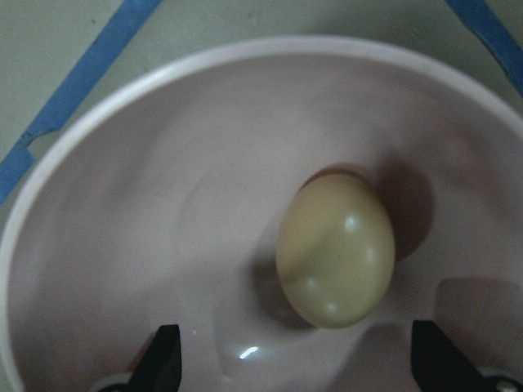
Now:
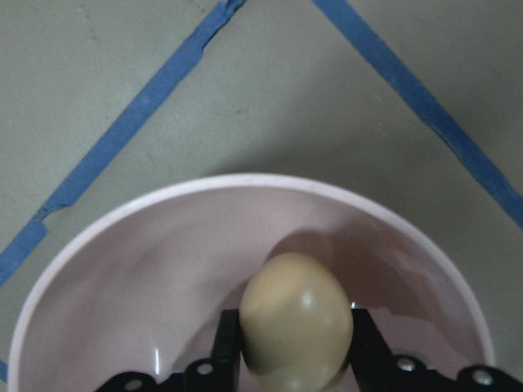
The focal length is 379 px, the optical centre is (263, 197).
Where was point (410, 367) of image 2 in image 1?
on the gripper
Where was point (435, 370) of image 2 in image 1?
on the gripper
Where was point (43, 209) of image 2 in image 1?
[27, 134]
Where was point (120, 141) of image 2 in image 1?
[112, 52]
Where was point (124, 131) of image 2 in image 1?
[116, 39]
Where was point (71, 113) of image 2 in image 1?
[53, 17]
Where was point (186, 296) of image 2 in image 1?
[191, 231]
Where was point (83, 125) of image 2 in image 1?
[68, 32]
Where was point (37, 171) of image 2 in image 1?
[19, 89]
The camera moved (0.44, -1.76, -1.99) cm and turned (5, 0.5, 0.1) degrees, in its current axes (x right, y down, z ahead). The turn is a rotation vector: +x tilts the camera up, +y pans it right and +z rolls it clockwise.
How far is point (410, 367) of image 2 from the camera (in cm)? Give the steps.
Same point in image 1: it moves with the camera, so can't triangulate
Estimated depth ≈ 11.0 cm
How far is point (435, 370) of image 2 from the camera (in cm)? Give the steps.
Same point in image 1: it moves with the camera, so can't triangulate
Estimated depth ≈ 11.1 cm
